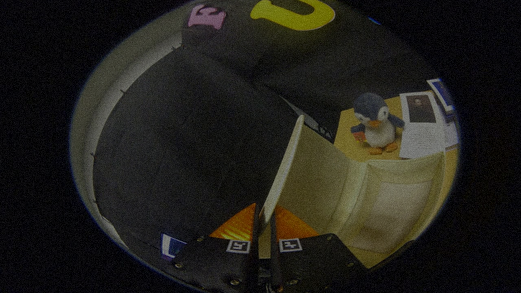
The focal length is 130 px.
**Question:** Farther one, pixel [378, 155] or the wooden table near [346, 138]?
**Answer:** the wooden table near [346, 138]

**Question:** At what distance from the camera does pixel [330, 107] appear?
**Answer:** ~72.2 cm

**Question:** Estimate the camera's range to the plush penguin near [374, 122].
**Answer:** ~24.8 cm

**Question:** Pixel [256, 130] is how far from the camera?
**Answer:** ~81.7 cm

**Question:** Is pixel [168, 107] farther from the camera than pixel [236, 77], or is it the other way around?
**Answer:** pixel [236, 77]

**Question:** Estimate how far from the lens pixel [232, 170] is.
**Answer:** ~76.9 cm

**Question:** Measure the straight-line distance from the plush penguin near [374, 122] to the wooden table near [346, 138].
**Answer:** ~30.7 cm

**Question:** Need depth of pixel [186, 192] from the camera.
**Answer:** ~65.6 cm

